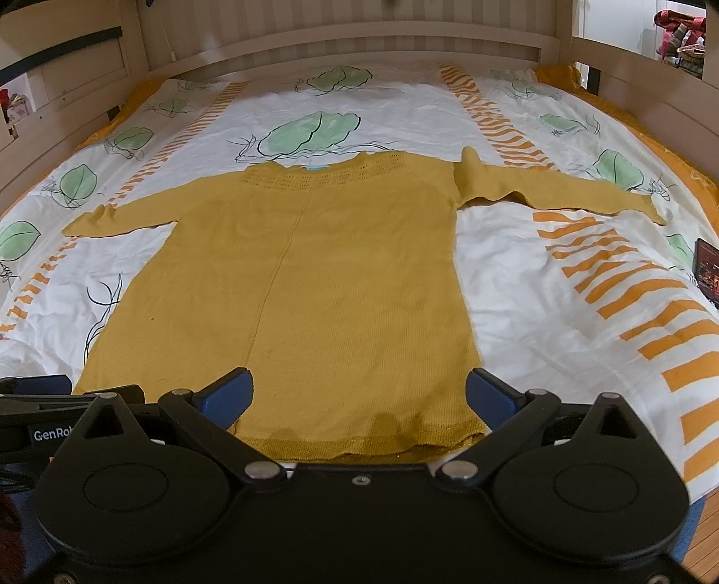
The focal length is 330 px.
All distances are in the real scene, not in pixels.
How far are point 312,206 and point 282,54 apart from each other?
46.51 inches

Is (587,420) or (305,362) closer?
(587,420)

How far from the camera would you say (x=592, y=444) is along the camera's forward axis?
0.055m

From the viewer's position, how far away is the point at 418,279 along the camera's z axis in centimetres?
31.6

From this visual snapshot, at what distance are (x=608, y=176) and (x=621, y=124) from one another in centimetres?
29.4

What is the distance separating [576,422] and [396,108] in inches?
33.03

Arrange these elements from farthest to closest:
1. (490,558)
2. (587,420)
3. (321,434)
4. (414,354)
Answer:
(414,354)
(321,434)
(587,420)
(490,558)

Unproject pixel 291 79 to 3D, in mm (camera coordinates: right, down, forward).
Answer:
(-271, -815, 1064)

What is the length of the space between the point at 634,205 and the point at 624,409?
501 mm

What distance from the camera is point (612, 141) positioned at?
54.7cm

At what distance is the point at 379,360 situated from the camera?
0.855 feet

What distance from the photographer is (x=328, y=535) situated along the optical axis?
0.136ft

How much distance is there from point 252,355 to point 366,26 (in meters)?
1.358

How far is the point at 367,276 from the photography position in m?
0.326

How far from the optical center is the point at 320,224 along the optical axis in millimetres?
404

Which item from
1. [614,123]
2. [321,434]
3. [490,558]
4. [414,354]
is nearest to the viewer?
[490,558]

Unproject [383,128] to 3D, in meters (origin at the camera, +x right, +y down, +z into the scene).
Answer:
(0.043, -0.348, 0.641)

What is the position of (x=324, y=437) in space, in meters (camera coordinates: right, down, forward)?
(-0.028, 0.102, 0.223)

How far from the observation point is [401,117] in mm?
687

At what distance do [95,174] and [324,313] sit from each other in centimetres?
86.8

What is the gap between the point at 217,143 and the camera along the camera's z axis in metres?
0.732

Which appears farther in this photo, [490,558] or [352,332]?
[352,332]

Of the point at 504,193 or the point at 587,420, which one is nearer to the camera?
the point at 587,420
